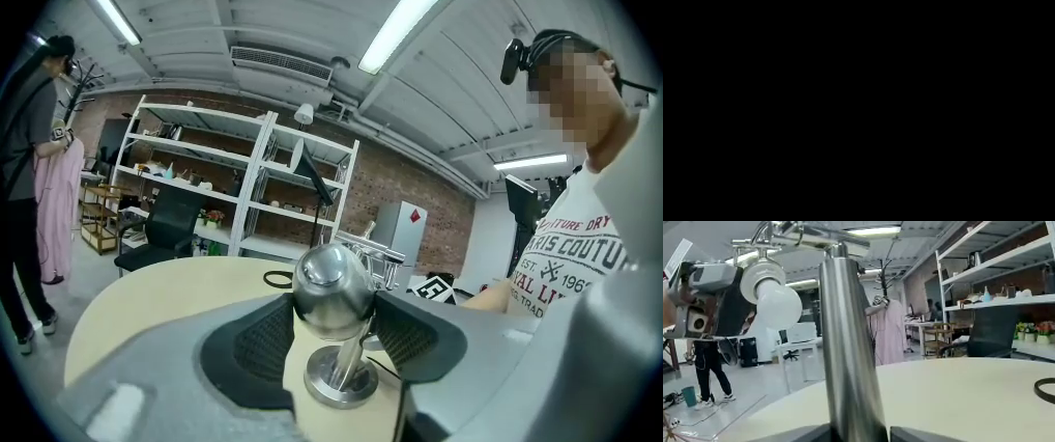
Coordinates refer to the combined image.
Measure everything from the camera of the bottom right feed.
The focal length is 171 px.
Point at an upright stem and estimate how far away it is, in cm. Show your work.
Location: (855, 388)
Edge pixels: (828, 401), (879, 393)
Size in the image = sqrt((879 - 828)**2 + (401 - 393)**2) = 52 px
True size ~ 2.7 cm
Depth = focal length * true size / size in the image = 171 * 2.7 / 52 = 8.9 cm
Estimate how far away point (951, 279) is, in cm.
219.3
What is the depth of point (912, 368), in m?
0.650
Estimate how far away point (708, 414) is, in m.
1.868
